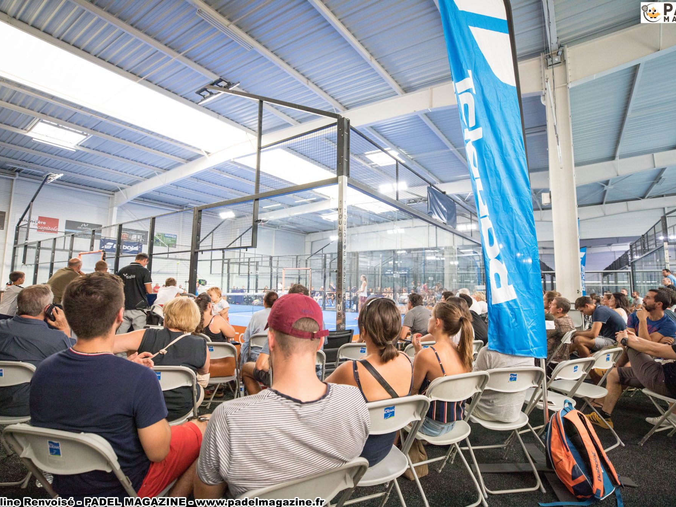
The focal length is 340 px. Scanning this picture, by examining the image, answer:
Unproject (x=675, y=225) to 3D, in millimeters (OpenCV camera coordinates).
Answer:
(9542, -792, 9539)

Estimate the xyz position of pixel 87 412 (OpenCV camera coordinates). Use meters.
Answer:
(-0.89, 0.56, 1.21)

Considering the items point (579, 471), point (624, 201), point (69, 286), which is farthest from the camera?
point (624, 201)

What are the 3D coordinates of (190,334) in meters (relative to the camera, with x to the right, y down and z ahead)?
(-1.03, 0.57, 2.37)

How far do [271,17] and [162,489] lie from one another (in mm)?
6268

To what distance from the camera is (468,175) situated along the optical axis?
12.0 meters

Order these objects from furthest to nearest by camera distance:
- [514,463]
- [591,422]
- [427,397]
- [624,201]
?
[624,201]
[591,422]
[514,463]
[427,397]

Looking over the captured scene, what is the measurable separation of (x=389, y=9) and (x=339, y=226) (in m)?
3.57

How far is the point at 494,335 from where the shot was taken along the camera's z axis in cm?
255

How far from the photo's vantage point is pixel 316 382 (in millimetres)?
1186

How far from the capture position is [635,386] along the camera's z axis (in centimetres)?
328

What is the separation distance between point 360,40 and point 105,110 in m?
5.81

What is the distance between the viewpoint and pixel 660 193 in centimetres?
1361

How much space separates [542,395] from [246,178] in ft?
41.1

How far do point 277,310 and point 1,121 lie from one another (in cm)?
1216

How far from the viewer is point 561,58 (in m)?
5.99

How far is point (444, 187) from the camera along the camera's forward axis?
12.6 meters

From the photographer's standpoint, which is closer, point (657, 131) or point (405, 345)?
point (405, 345)

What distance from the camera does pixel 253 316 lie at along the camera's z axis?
12.1ft

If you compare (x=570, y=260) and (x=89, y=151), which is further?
(x=89, y=151)

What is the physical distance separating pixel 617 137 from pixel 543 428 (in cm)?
975

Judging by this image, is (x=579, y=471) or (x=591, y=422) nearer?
(x=579, y=471)

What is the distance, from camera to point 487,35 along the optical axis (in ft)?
9.00
